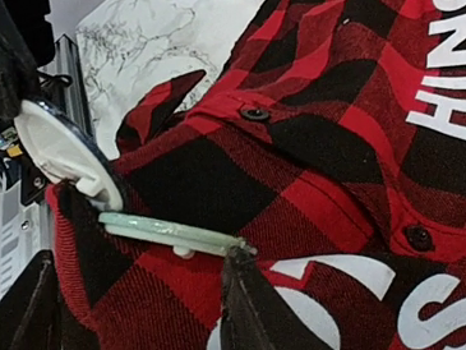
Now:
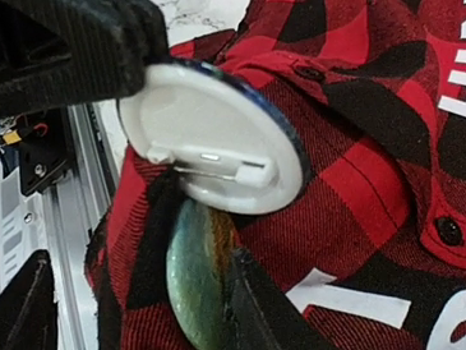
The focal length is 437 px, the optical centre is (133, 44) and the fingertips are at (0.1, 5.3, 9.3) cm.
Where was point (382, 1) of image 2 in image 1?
[351, 35]
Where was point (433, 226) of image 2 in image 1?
[402, 235]
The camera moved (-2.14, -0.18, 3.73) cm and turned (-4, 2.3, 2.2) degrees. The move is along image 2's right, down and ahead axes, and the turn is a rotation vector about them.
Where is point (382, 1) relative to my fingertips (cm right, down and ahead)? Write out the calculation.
In image 1: (351, 35)
Lens distortion: too large to triangulate
Estimated depth ≈ 20.9 cm
Right of the camera ≈ 13.4 cm
Down from the camera ≈ -2.3 cm
Offset = (right, down, depth) - fingertips = (13.4, -2.3, 20.9) - (0.1, 5.3, 9.3) = (13.3, -7.6, 11.6) cm
Between the fingers? no
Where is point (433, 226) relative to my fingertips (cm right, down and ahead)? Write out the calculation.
In image 1: (402, 235)
Lens distortion: too large to triangulate
Estimated depth ≈ 13.5 cm
Right of the camera ≈ 12.0 cm
Down from the camera ≈ 7.3 cm
Offset = (right, down, depth) - fingertips = (12.0, 7.3, 13.5) - (0.1, 5.3, 9.3) = (11.9, 2.0, 4.2) cm
Between the fingers? no
